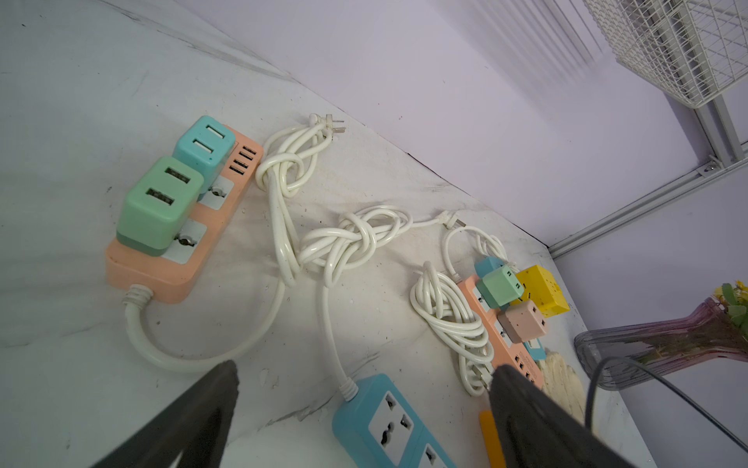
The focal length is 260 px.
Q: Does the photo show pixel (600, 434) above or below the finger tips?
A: Below
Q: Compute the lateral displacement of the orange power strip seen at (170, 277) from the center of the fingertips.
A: 5.0 inches to the left
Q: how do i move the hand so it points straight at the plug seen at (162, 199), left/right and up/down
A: 4.6 inches to the left; 1.4 inches up
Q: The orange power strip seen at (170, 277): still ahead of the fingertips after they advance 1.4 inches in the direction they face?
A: Yep
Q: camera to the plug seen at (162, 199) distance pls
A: 5.9 inches
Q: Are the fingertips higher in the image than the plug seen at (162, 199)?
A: Nope
